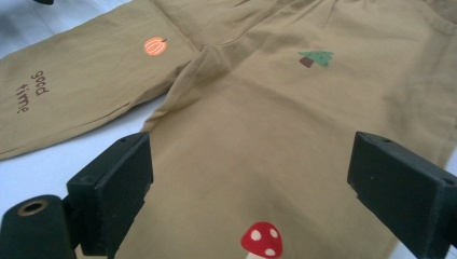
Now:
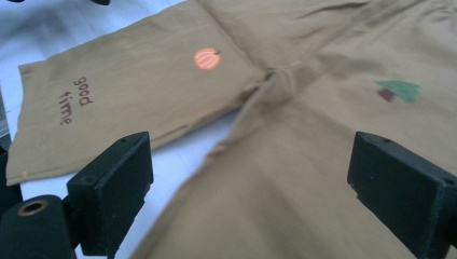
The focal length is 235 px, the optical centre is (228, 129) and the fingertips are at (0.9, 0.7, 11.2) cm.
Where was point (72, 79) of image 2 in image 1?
[29, 74]
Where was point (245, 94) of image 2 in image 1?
[180, 68]
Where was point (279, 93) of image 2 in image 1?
[211, 65]
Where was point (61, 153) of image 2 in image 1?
[19, 137]
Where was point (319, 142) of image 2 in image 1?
[249, 105]
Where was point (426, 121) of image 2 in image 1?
[337, 80]
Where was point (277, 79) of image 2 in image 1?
[206, 52]
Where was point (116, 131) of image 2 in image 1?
[71, 114]
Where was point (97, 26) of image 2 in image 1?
[52, 26]
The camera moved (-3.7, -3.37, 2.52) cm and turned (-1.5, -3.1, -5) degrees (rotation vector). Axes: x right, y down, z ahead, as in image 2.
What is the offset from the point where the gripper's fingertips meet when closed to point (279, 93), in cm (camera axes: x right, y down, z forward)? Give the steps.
Match in image 1: (211, 65)
Lens distortion: small
With the camera's turn undone = (211, 65) rotated by (1.5, 3.1, 5) degrees = (230, 58)
Parallax in x = 230 - 279 = -49 px
Pixels from centre = 230 - 228 = 2 px
Depth = (focal length * move right - pixels from centre * move ahead) / parallax = (235 * (-3.7) - 2 * 2.52) / (-49) = (-869.5 - 5.04) / (-49) = -874.54 / (-49) = 17.8 cm
Right of the camera = (x - centre x) * depth / focal length = (279 - 228) * 17.8 / 235 = 3.9 cm
Down from the camera = (y - centre y) * depth / focal length = (93 - 129) * 17.8 / 235 = -2.7 cm
Offset = (right, down, depth) - fingertips = (3.9, -2.7, 17.8) - (0.9, 0.7, 11.2) = (3.0, -3.4, 6.6) cm
Between the fingers? no
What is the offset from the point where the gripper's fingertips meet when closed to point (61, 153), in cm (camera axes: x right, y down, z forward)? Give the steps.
Match in image 1: (19, 137)
Lens distortion: small
With the camera's turn undone = (19, 137) rotated by (1.5, 3.1, 5) degrees = (41, 114)
Parallax in y = 114 - 153 = -39 px
Pixels from centre = 114 - 129 = -15 px
Depth = (focal length * move down - pixels from centre * move ahead) / parallax = (235 * (-3.37) - (-15) * 2.52) / (-39) = (-791.95 - (-37.8)) / (-39) = -754.15 / (-39) = 19.3 cm
Right of the camera = (x - centre x) * depth / focal length = (61 - 228) * 19.3 / 235 = -13.7 cm
Down from the camera = (y - centre y) * depth / focal length = (153 - 129) * 19.3 / 235 = 2.0 cm
Offset = (right, down, depth) - fingertips = (-13.7, 2.0, 19.3) - (0.9, 0.7, 11.2) = (-14.6, 1.3, 8.1) cm
Between the fingers? no
